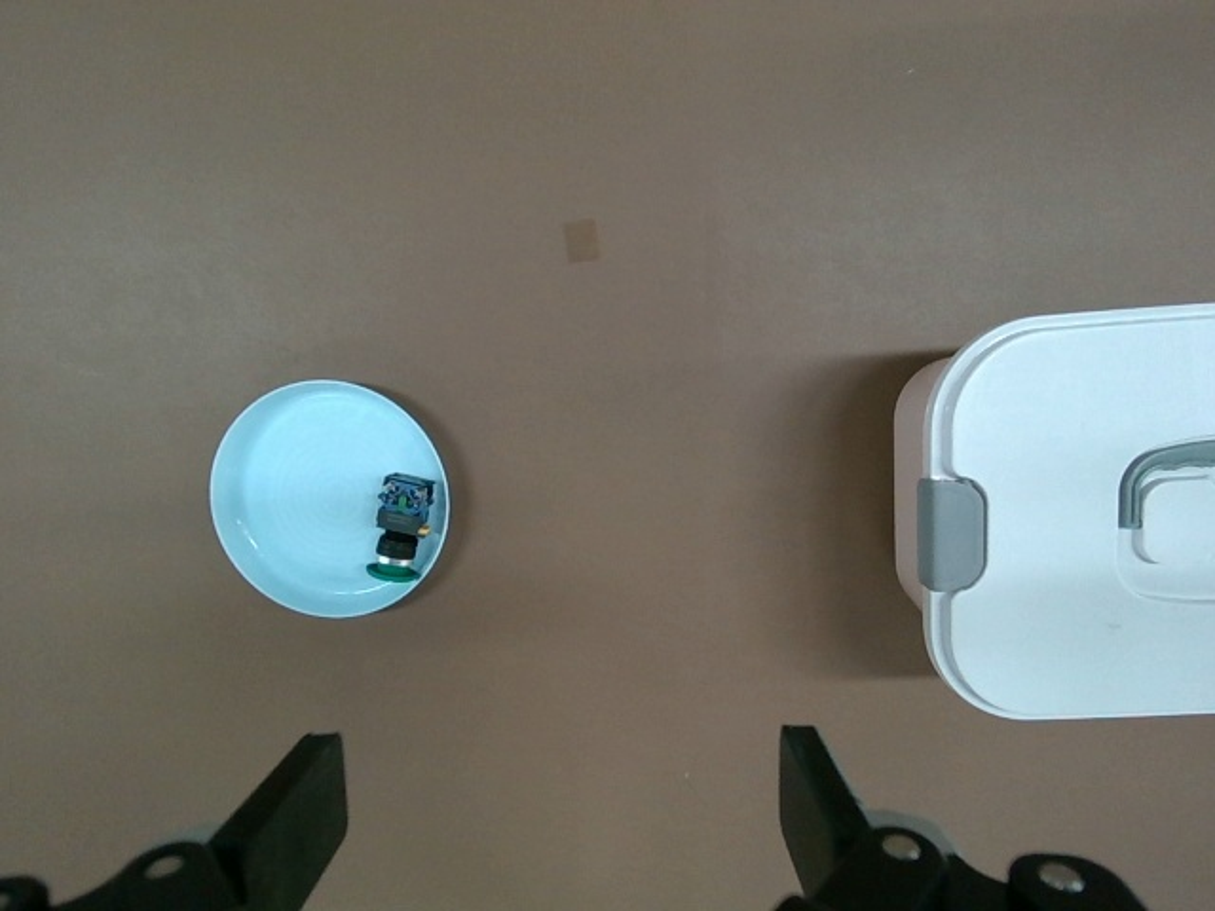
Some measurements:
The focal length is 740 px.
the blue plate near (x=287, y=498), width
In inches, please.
7.4 in.
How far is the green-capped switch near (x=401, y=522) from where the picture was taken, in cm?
55.0 cm.
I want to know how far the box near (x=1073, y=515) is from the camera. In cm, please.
41.6 cm.
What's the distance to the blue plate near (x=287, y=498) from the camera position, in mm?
580 mm.
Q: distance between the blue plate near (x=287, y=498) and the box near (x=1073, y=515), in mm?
545 mm.
